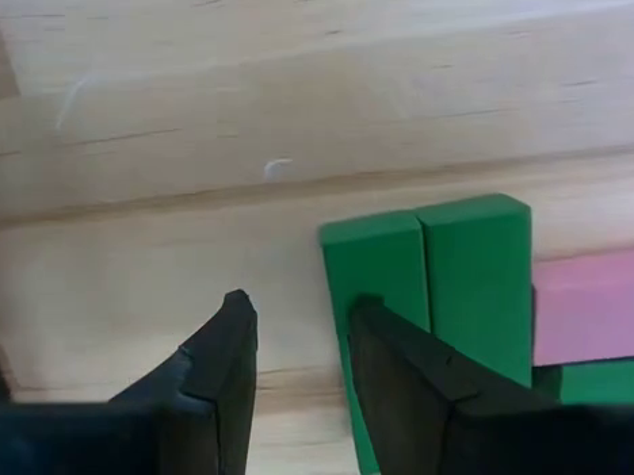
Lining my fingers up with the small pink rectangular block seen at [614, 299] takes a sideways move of 7 cm to the right.
